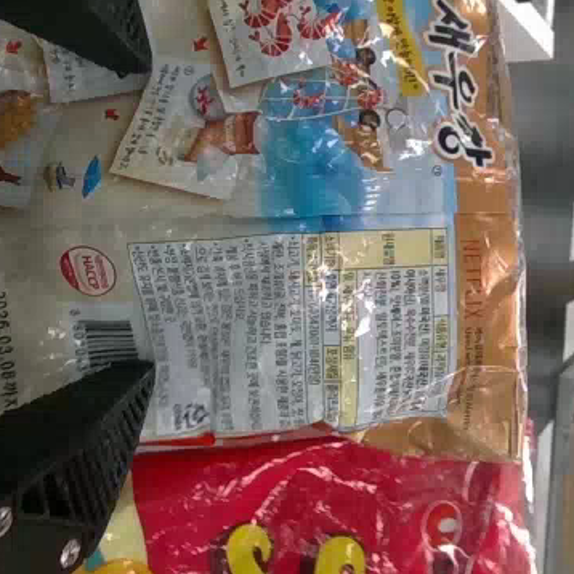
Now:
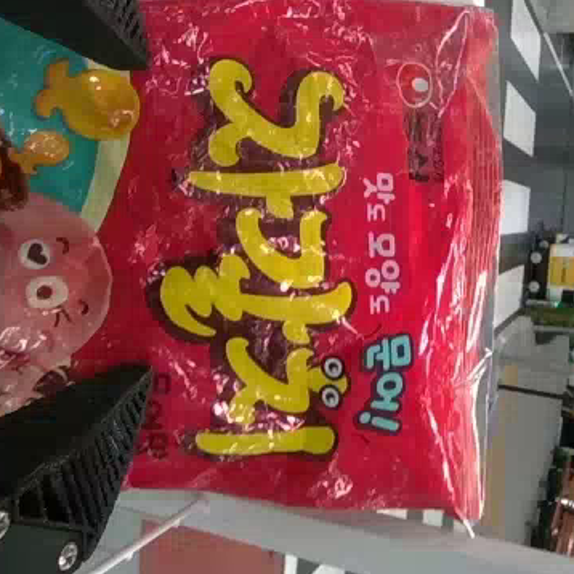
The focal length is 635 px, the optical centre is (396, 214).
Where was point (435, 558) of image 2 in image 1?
out of view
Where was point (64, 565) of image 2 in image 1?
on the gripper
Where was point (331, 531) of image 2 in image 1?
out of view
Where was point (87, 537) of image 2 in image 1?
on the gripper
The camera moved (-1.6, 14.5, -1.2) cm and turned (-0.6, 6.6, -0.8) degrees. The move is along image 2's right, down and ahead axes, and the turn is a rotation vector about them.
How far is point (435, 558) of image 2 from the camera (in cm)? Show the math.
In image 1: out of view, so can't triangulate
Depth ≈ 20.7 cm
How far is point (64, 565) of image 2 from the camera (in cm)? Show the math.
In image 1: it moves with the camera, so can't triangulate
Depth ≈ 10.5 cm
